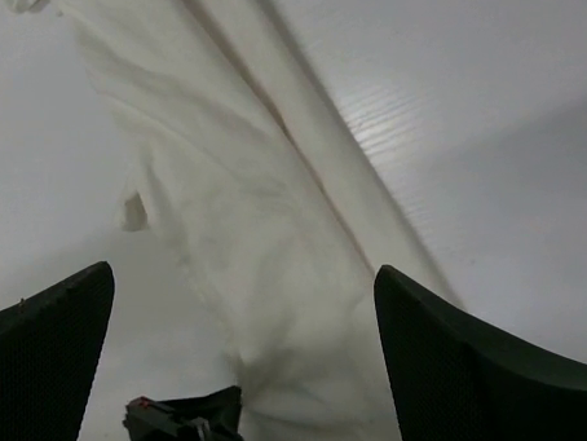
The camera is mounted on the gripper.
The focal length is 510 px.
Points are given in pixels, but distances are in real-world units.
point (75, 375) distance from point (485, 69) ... 28 cm
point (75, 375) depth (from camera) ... 12 cm
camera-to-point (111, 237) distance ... 44 cm
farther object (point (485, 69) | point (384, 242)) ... Point (384, 242)
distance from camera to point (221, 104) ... 37 cm
